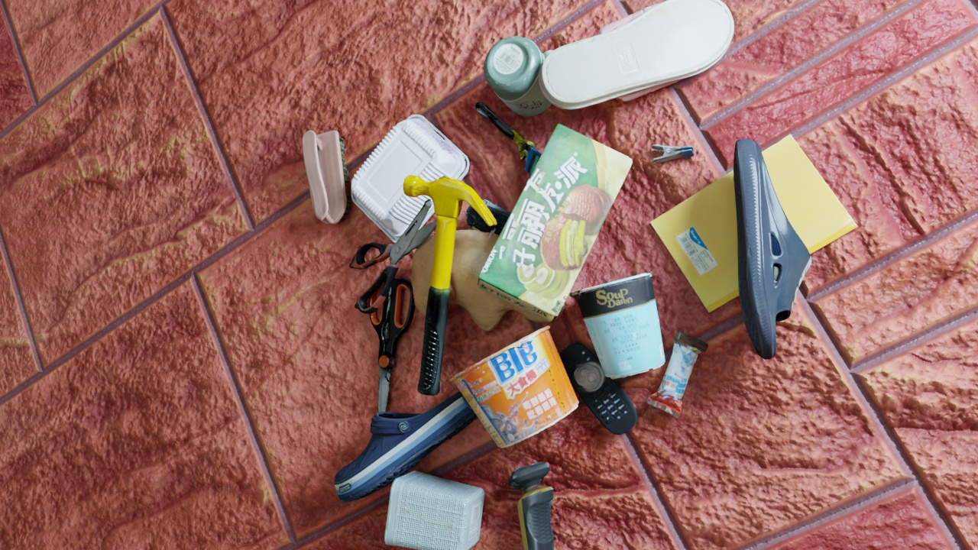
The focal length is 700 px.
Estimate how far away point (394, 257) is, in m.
1.019
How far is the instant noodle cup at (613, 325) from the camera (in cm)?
90.2
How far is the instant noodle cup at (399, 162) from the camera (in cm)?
105.4
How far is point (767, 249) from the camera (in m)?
0.792
